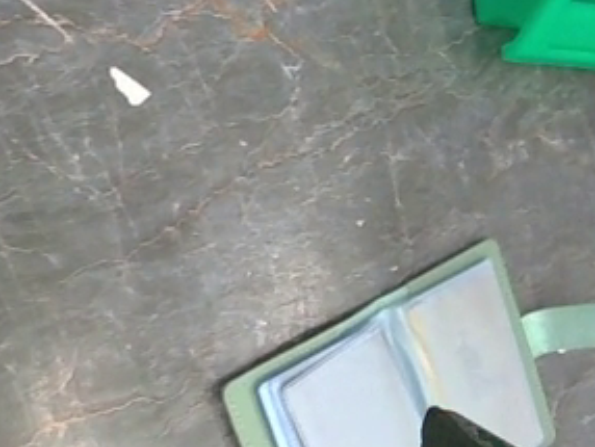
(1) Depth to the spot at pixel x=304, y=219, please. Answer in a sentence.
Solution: The spot at pixel x=304, y=219 sits 33.6 cm from the camera.
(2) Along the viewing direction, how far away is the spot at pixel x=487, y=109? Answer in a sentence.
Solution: The z-distance from the camera to the spot at pixel x=487, y=109 is 40.2 cm.
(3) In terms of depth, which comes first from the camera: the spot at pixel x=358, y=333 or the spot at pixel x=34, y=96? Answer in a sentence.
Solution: Of the spot at pixel x=34, y=96 and the spot at pixel x=358, y=333, the one nearer the lens is the spot at pixel x=34, y=96.
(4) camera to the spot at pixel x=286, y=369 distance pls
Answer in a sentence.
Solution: Looking through the camera, the spot at pixel x=286, y=369 is about 31.8 cm away.
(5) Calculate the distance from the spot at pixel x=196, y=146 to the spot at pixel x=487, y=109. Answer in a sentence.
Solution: The segment joining the spot at pixel x=196, y=146 and the spot at pixel x=487, y=109 has a length of 15.8 cm.
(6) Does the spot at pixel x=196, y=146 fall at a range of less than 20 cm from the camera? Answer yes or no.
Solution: No
